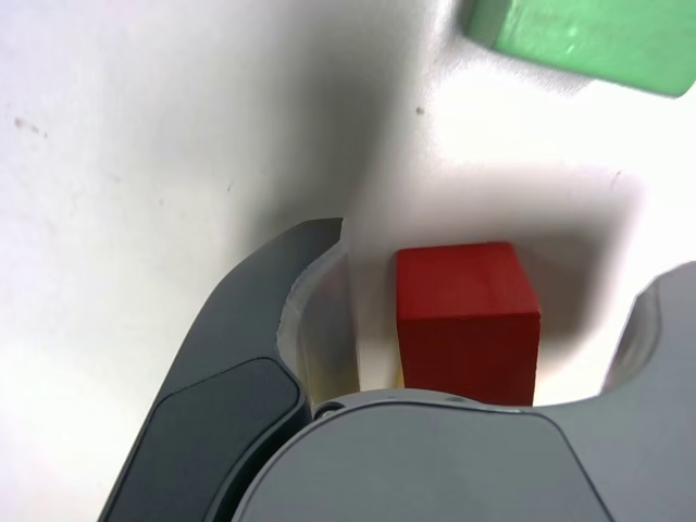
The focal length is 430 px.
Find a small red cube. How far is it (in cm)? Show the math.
Location: (467, 320)
Edges: (397, 324), (539, 324)
Span in pixels = 539 − 397 = 142 px
Actual span ≈ 3.9 cm
Distance from the camera = focal length × actual span ÷ span in pixels = 430 × 3.9 ÷ 142 = 11.8 cm
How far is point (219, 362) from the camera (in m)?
0.07
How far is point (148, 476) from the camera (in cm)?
6.0
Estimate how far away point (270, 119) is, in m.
0.13
